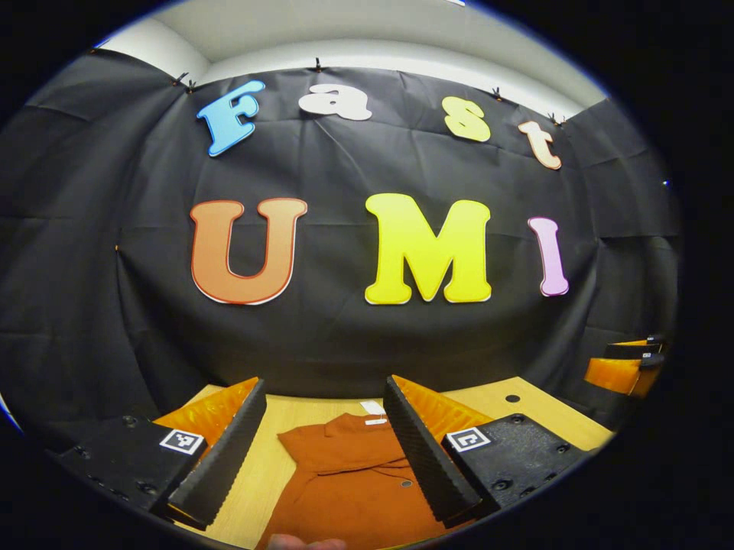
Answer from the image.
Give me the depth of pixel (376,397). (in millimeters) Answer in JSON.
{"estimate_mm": 599}

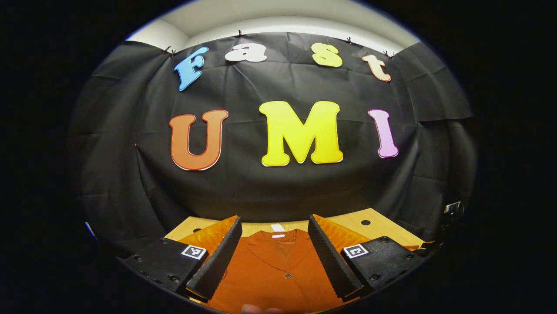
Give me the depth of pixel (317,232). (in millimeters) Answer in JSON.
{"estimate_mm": 107}

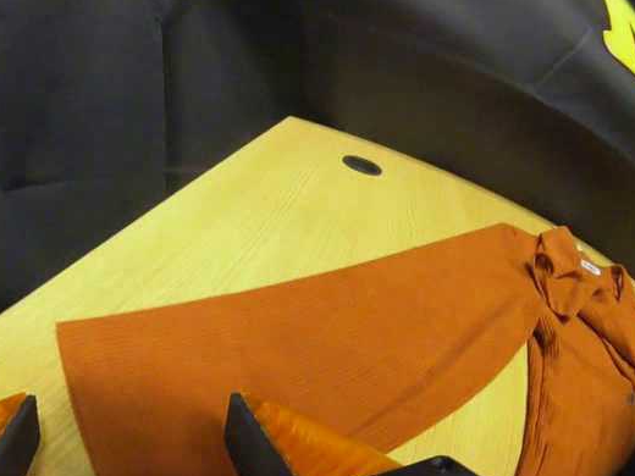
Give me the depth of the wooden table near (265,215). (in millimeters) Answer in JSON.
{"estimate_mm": 298}

